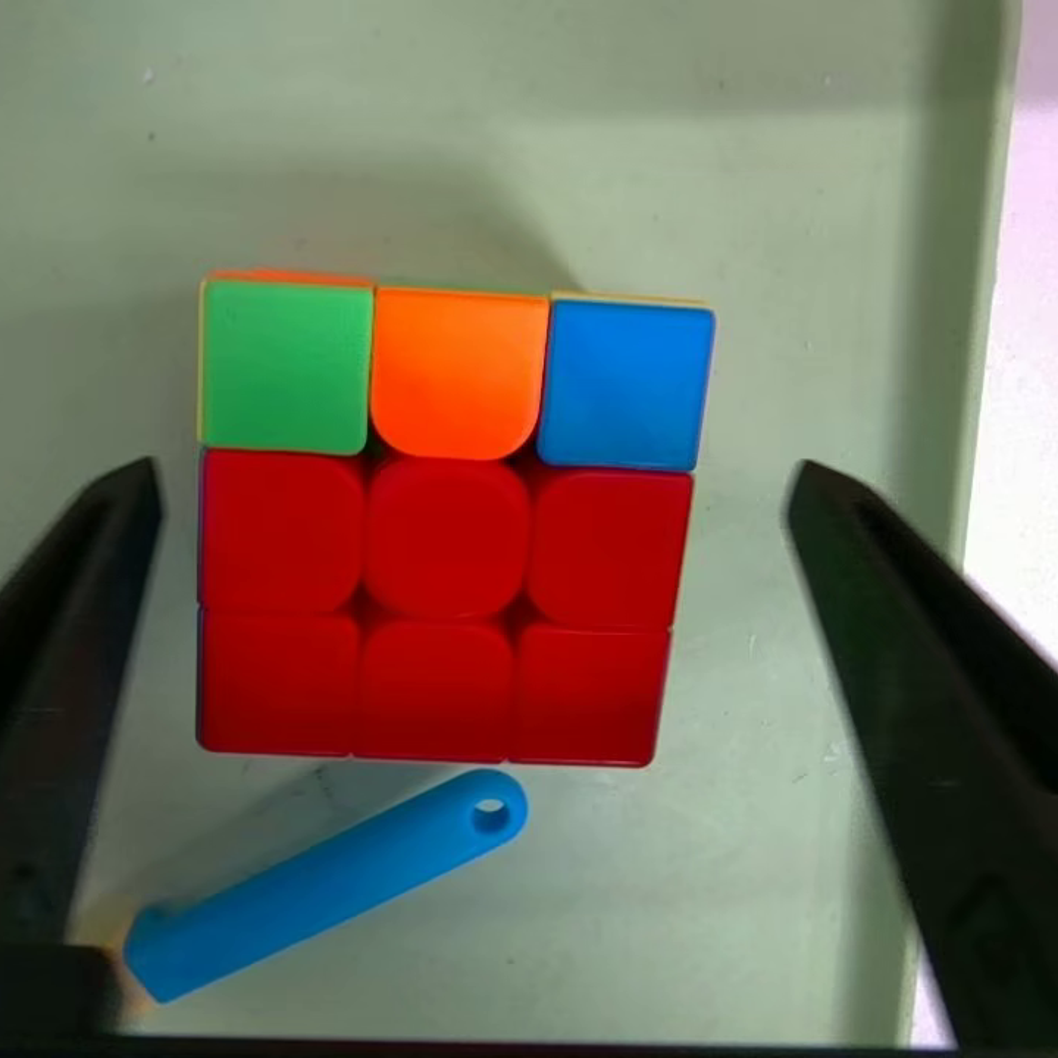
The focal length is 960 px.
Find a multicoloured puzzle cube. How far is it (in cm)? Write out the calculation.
Location: (443, 548)
Edges: (201, 509), (687, 530)
Span in the image = sqrt((687 - 201)**2 + (530 - 509)**2) = 486 px
Real span ~ 5.3 cm
Depth = focal length * real span / span in the image = 960 * 5.3 / 486 = 10.5 cm
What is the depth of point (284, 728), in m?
0.11
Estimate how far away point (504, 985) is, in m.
0.18
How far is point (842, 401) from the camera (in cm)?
15.9
